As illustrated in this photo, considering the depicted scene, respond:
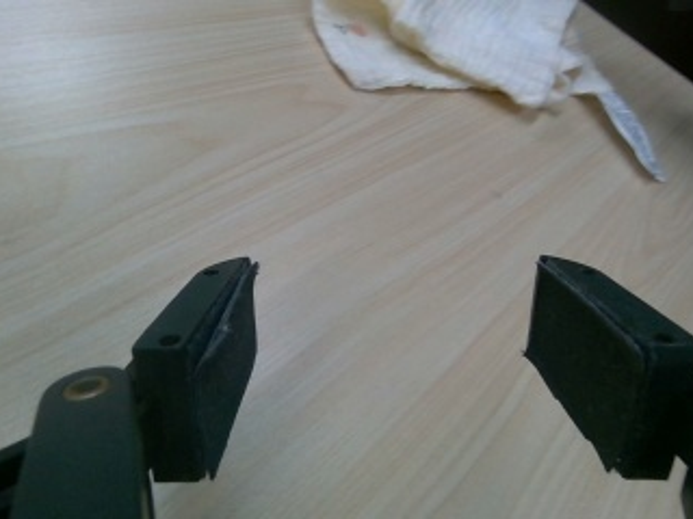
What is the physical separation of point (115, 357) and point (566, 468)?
159mm

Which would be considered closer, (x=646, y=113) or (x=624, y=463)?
(x=624, y=463)

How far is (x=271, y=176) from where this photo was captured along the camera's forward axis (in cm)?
20.4

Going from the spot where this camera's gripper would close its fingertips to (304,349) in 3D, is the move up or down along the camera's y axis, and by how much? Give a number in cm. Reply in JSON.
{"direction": "down", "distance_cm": 2.3}

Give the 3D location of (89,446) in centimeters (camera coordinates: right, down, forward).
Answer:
(-3.0, 2.2, 5.5)

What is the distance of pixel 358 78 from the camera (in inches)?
10.63

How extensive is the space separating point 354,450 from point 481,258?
11.1cm

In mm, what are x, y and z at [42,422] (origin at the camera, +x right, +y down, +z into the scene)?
(-39, 21, 59)

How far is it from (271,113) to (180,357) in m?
0.18

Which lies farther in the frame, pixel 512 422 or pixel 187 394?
pixel 512 422

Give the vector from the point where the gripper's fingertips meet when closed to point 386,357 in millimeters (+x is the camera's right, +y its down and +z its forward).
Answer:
(4, 28, 58)

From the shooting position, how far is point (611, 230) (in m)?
0.27

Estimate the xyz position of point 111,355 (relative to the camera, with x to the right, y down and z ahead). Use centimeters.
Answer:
(-7.0, 2.9, 14.0)

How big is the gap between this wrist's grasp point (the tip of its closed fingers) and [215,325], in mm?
48

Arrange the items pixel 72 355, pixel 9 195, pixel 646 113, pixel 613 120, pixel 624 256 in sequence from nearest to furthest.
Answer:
pixel 72 355 < pixel 9 195 < pixel 624 256 < pixel 613 120 < pixel 646 113

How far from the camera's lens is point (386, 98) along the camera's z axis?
26.9cm

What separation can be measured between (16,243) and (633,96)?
45.8 cm

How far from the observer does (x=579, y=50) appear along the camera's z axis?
416 millimetres

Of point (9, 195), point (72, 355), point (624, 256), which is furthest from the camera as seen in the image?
point (624, 256)

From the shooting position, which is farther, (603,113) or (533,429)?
(603,113)

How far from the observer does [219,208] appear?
7.27 inches

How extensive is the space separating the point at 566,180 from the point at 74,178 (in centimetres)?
26.0

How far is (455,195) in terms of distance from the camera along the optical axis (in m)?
0.24

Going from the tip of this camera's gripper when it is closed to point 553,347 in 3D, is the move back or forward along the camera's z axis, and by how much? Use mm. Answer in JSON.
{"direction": "back", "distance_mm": 21}

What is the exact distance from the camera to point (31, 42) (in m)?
0.20

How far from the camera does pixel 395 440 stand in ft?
0.51

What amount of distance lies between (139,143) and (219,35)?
0.10 metres
